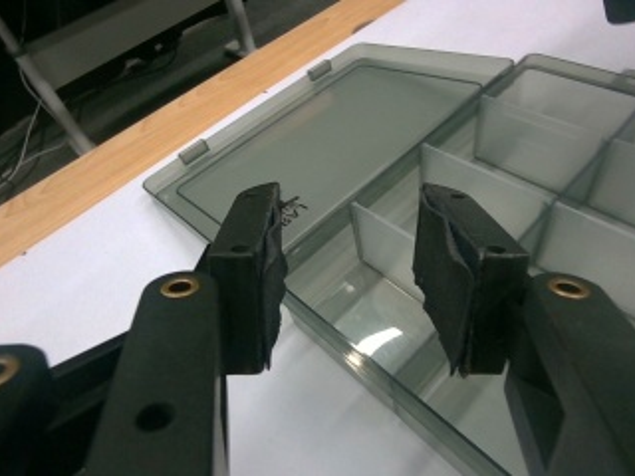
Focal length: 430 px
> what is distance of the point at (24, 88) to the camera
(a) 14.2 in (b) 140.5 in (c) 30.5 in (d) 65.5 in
d
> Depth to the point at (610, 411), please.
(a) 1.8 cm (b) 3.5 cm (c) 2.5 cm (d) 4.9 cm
d
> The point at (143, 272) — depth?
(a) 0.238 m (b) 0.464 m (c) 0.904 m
a
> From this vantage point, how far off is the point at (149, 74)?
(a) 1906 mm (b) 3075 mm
a
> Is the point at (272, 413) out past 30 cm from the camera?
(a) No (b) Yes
a
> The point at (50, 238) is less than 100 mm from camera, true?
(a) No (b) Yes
a
